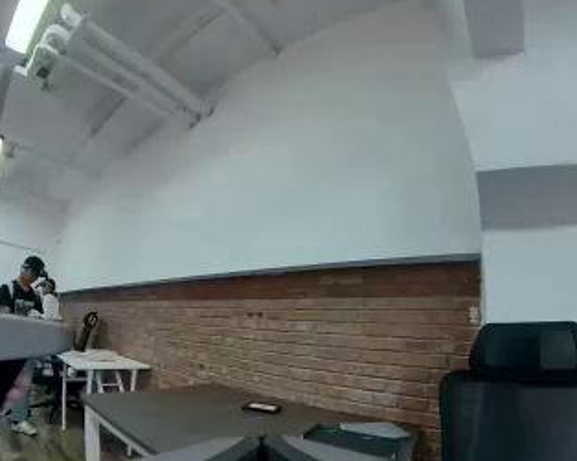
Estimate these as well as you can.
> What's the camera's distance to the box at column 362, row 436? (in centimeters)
60.0
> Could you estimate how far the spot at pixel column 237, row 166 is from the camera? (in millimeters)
1797
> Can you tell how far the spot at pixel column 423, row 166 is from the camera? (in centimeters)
111.5
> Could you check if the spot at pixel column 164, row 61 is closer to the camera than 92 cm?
no
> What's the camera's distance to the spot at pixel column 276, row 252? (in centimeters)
138.3
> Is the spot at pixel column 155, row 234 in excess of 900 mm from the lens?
yes
